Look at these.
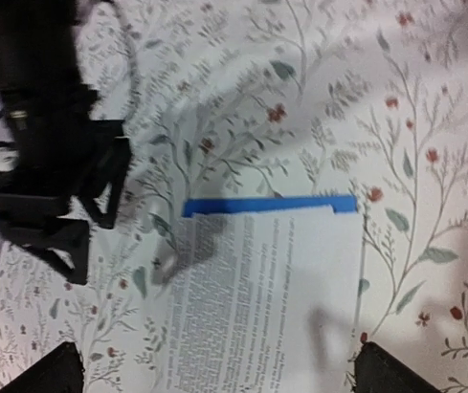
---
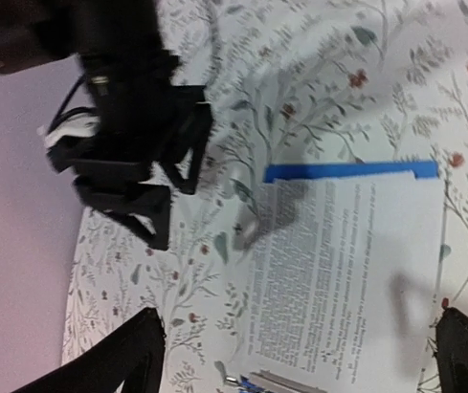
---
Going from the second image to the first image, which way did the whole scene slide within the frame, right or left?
left
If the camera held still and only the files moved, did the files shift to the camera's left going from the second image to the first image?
yes
